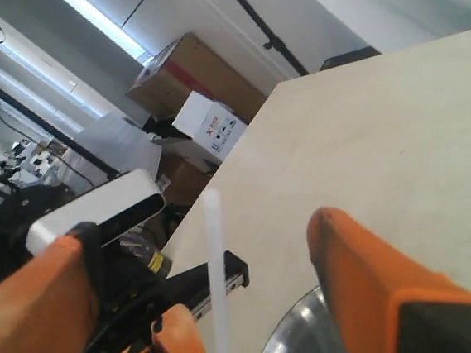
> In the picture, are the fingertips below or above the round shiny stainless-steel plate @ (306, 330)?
Above
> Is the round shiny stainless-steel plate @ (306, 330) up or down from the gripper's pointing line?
Down
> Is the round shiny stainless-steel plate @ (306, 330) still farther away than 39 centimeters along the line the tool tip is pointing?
No
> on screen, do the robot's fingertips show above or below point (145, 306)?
Above
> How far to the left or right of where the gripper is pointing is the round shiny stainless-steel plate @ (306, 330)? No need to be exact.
0.11 meters to the right
